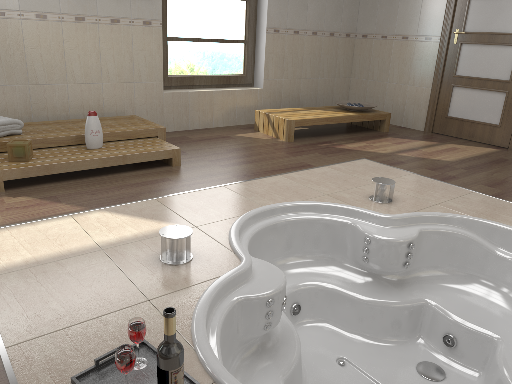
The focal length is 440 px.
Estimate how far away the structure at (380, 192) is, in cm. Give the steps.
Endpoints: (384, 177), (380, 203)
Physical span ≈ 16.9 cm
Span in pixels = sqrt((384 - 380)^2 + (203 - 177)^2) = 26 px
Distance = focal length * physical span / span in pixels = 440 * 16.9 / 26 = 286.0 cm
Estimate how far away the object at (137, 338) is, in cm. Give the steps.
Endpoints: (136, 317), (138, 370)
Physical span ≈ 15.9 cm
Span in pixels = sqrt((138 - 136)^2 + (370 - 317)^2) = 53 px
Distance = focal length * physical span / span in pixels = 440 * 15.9 / 53 = 132.0 cm
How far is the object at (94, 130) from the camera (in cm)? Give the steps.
Endpoints: (94, 111), (94, 149)
Physical span ≈ 27.8 cm
Span in pixels = 149 - 111 = 38 px
Distance = focal length * physical span / span in pixels = 440 * 27.8 / 38 = 321.9 cm
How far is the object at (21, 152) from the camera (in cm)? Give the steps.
Endpoints: (7, 151), (33, 151)
Physical span ≈ 16.5 cm
Span in pixels = 33 - 7 = 26 px
Distance = focal length * physical span / span in pixels = 440 * 16.5 / 26 = 279.2 cm
